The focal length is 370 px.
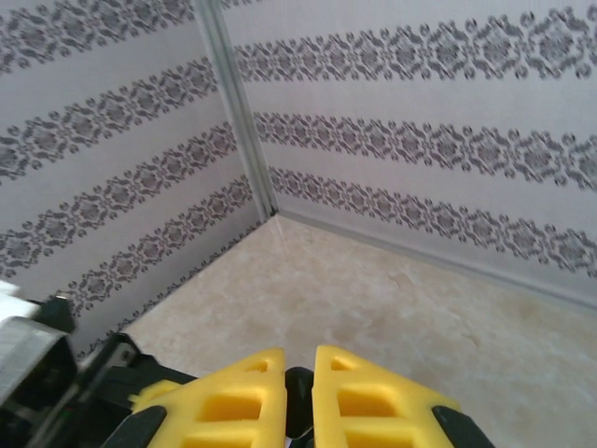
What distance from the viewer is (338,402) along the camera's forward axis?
66 mm

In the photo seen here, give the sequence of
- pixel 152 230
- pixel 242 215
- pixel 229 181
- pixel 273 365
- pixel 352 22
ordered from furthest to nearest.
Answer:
pixel 242 215, pixel 229 181, pixel 152 230, pixel 352 22, pixel 273 365

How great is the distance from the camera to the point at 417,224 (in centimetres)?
66.3

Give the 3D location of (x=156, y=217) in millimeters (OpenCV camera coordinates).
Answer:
(-289, -22, 742)

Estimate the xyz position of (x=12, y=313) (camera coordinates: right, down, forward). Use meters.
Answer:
(-0.123, 0.037, 0.156)

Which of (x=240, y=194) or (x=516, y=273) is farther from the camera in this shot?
(x=240, y=194)

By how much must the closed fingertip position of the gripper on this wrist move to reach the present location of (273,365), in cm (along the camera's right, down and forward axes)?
(-0.6, -0.5, -1.3)

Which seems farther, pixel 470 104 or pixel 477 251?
pixel 477 251

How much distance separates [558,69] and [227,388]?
1.640 feet

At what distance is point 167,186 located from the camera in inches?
29.25

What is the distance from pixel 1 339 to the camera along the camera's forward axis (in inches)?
5.42

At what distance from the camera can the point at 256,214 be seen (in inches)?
37.13

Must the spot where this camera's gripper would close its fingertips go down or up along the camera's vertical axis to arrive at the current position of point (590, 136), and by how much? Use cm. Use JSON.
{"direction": "up", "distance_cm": 14.1}

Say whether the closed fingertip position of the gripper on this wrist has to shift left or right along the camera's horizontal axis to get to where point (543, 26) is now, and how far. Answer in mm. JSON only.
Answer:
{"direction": "right", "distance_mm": 266}

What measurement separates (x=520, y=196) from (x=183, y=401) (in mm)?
560

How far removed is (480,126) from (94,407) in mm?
524

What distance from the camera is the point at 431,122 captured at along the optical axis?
21.35 inches

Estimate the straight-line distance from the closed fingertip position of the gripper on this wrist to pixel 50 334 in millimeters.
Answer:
112

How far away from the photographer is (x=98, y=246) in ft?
2.20

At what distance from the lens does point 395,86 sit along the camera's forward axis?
1.801 feet

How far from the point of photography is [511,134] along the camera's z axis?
0.48 m

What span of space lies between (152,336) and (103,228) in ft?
0.71

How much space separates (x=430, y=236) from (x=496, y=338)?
8.38 inches

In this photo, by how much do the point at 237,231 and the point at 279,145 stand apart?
0.24 m

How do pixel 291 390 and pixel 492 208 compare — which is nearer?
pixel 291 390

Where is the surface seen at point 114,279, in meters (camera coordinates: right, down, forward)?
(-0.359, 0.100, 0.709)

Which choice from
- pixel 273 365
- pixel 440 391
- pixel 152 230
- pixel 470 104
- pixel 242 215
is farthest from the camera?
pixel 242 215
